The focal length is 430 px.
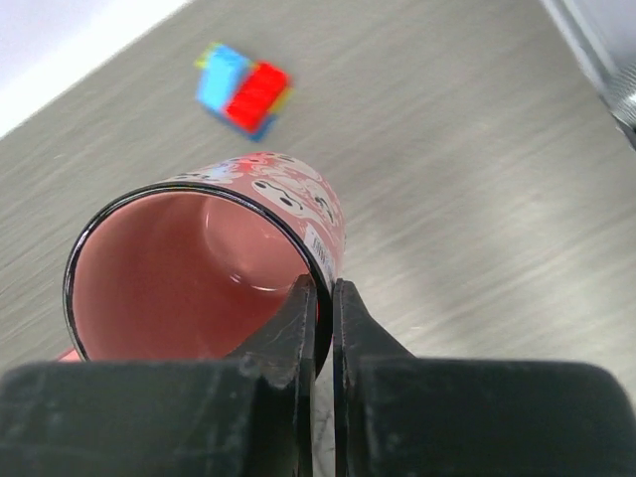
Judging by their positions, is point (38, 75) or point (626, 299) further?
point (38, 75)

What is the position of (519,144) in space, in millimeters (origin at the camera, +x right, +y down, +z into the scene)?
(183, -85, 383)

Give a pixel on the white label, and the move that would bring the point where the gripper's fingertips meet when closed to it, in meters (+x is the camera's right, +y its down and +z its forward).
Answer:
(320, 243), offset (-0.002, -0.016, -0.015)

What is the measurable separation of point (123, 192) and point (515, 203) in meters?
0.405

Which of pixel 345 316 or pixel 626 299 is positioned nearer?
pixel 345 316

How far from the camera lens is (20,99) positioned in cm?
50.1

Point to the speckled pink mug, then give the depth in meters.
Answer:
(210, 262), 0.191 meters

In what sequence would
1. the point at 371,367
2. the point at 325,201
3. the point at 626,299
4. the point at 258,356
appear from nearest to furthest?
the point at 371,367, the point at 258,356, the point at 325,201, the point at 626,299

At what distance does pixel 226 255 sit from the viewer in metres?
0.194

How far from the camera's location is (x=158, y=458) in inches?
1.18

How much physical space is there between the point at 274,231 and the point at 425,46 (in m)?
0.303

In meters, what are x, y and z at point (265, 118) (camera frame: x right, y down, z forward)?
(-0.051, -0.117, 0.422)

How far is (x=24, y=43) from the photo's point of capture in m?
0.443

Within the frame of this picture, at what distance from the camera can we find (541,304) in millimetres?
379

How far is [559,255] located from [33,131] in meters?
0.580

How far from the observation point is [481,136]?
391 millimetres

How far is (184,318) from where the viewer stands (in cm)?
17.3

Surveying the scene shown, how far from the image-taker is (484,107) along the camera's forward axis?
390 millimetres
